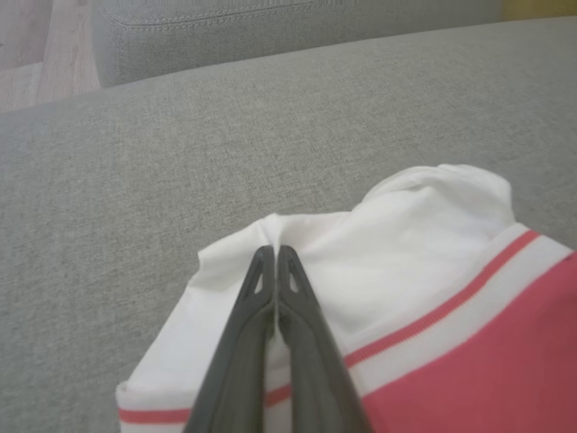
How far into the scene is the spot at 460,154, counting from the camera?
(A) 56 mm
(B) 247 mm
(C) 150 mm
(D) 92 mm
(C) 150 mm
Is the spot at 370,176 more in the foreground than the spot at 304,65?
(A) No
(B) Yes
(B) Yes
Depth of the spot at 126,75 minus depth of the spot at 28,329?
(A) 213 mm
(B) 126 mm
(A) 213 mm
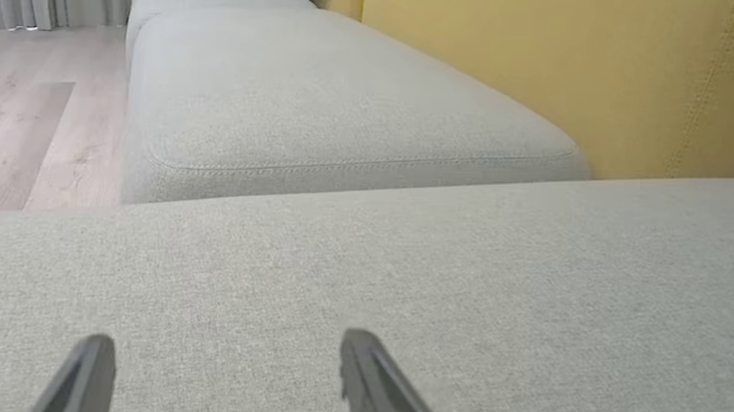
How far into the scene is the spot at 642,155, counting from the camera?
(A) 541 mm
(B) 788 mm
(B) 788 mm
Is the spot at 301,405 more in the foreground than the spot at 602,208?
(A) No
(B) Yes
(B) Yes
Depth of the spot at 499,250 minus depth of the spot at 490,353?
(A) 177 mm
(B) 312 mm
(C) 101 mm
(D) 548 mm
(C) 101 mm
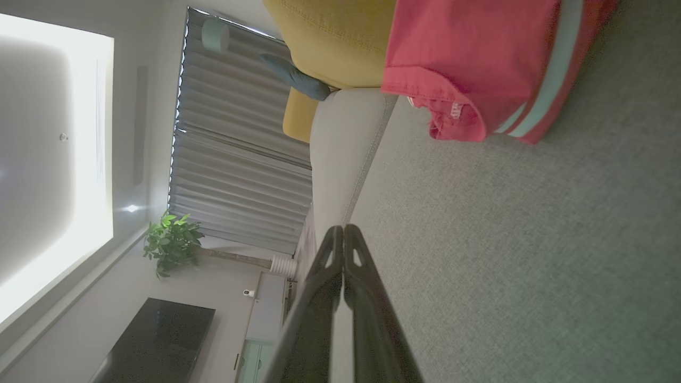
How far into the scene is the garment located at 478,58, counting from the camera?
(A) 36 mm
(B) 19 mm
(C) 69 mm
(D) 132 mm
(D) 132 mm
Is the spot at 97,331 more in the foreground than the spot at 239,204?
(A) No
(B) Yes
(B) Yes
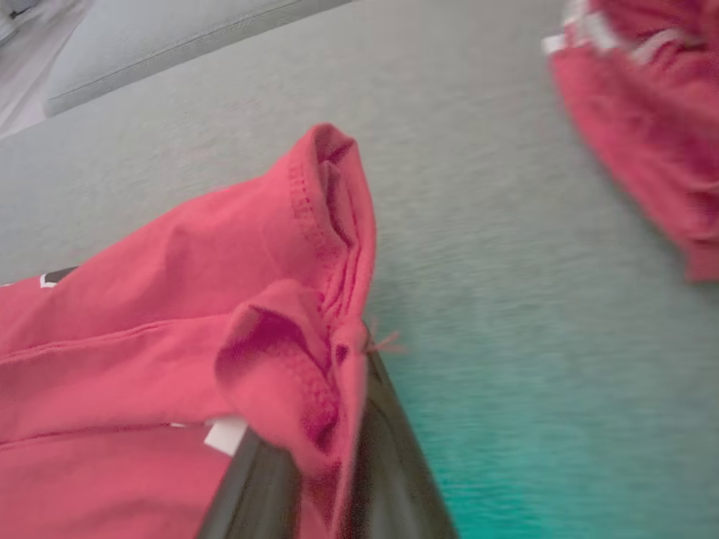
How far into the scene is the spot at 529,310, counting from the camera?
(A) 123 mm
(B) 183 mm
(A) 123 mm
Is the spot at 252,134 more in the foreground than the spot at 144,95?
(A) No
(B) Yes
(B) Yes
